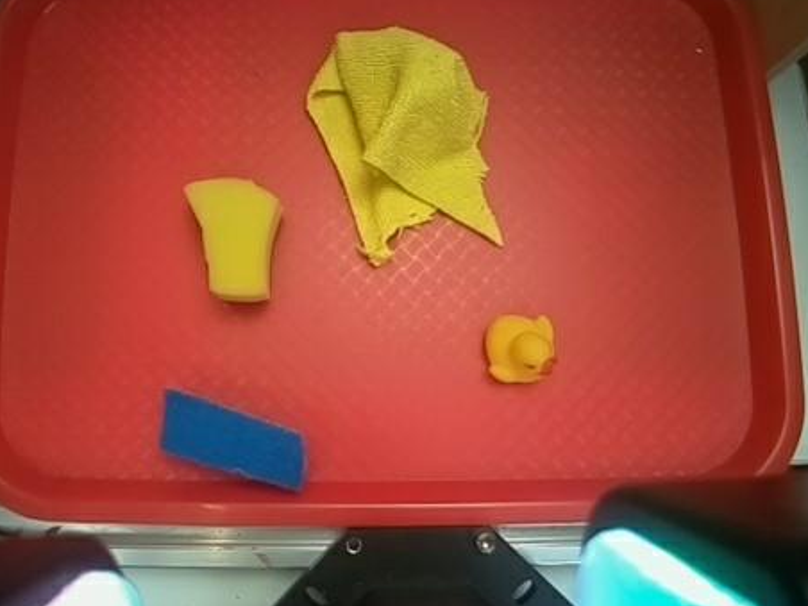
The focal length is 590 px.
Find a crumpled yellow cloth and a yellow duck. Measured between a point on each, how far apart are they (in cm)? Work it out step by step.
Crumpled yellow cloth: at (404, 131), depth ≈ 26.9 cm
Yellow duck: at (519, 351), depth ≈ 26.6 cm
Gap across the image ≈ 11.3 cm
Depth gap = 26.9 − 26.6 = 0.3 cm
Straight-line distance = √(gap across the image² + depth gap²) = √(11.3² + 0.3²) = 11.3 cm
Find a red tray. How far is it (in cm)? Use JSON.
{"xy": [18, 220], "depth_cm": 29.3}
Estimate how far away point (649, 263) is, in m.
0.296
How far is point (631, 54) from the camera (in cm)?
30.8
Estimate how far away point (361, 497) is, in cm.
26.9
